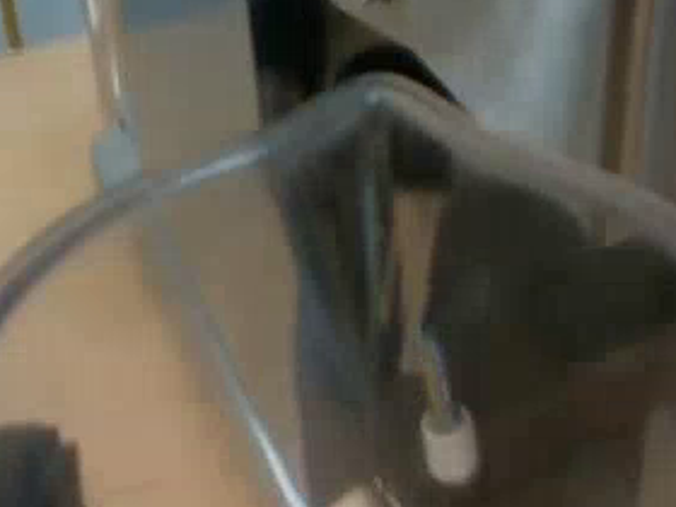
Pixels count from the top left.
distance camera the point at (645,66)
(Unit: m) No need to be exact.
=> 0.17 m
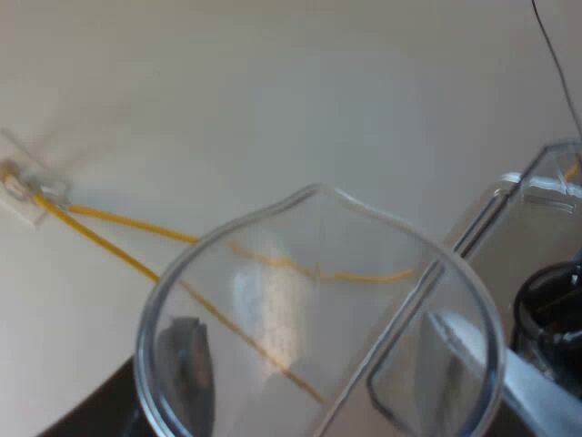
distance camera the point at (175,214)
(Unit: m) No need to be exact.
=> 0.89 m
